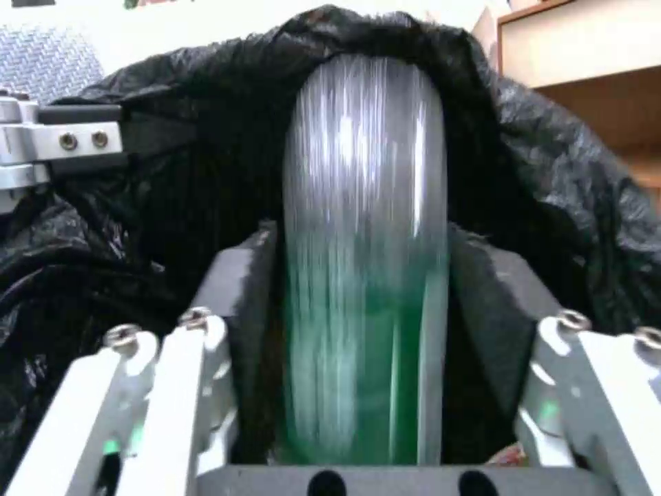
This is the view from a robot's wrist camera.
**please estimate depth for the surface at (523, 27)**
Around 93 centimetres

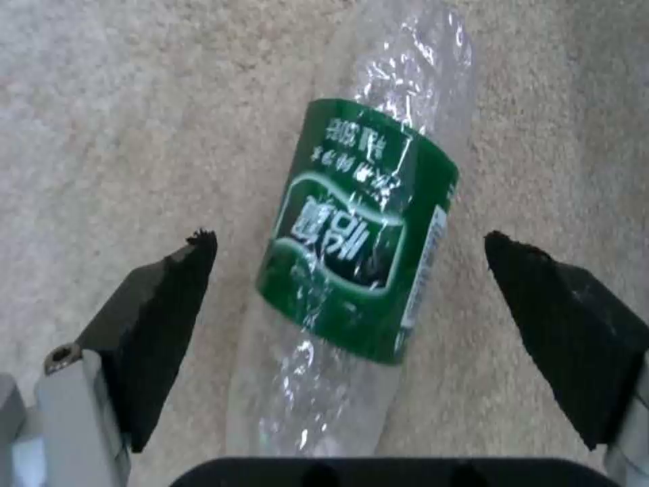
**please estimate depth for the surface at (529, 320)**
Around 10 centimetres

